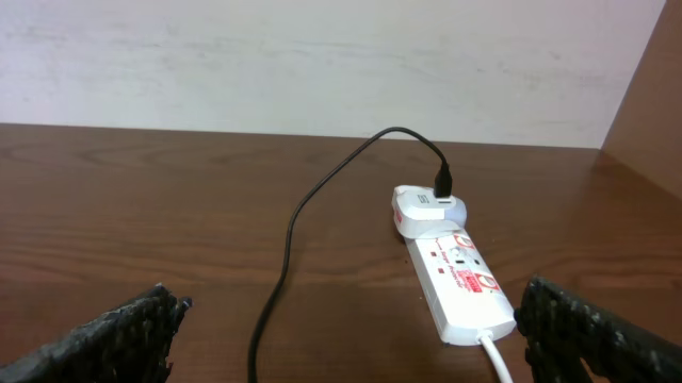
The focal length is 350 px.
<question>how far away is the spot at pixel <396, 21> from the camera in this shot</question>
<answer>roughly 54 cm</answer>
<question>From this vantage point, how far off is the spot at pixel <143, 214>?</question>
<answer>roughly 40 cm</answer>
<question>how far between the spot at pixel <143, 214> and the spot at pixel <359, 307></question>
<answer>roughly 27 cm</answer>
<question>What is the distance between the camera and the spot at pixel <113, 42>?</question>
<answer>roughly 53 cm</answer>
